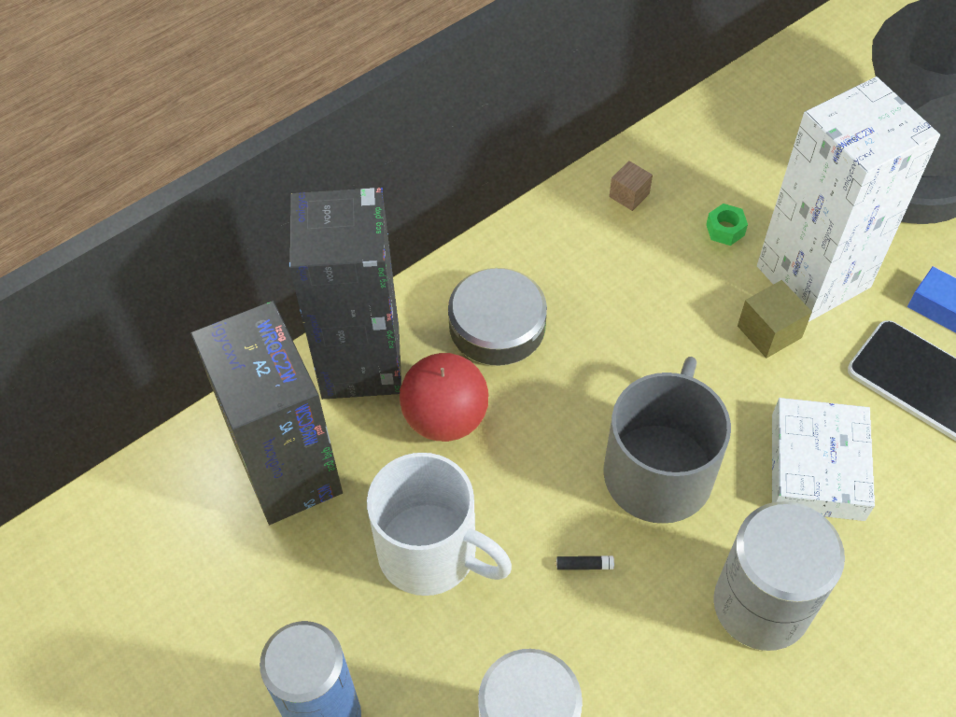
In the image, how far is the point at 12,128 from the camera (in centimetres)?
202.0

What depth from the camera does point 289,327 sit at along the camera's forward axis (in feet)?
3.934

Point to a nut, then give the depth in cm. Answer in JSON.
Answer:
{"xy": [729, 217], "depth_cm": 110.8}

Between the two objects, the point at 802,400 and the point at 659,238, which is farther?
the point at 659,238

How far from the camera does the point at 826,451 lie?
95.2 cm

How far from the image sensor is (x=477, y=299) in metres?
1.028

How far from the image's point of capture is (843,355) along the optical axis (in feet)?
3.395

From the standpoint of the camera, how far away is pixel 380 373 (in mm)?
989

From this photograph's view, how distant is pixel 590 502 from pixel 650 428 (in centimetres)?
8.4

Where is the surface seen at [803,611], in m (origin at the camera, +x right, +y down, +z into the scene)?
(0.225, 0.175, 0.826)

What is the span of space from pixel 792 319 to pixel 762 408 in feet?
0.258

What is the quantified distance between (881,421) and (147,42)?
1.583 meters

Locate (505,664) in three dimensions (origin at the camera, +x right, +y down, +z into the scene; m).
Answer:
(0.018, 0.197, 0.769)

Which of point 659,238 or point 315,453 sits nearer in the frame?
point 315,453

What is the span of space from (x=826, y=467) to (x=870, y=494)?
3.9cm

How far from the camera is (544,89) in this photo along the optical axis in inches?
47.43

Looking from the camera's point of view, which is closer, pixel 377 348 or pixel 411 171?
pixel 377 348

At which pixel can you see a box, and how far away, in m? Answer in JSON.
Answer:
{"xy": [845, 194], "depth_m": 0.921}

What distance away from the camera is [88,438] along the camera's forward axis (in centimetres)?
110.8
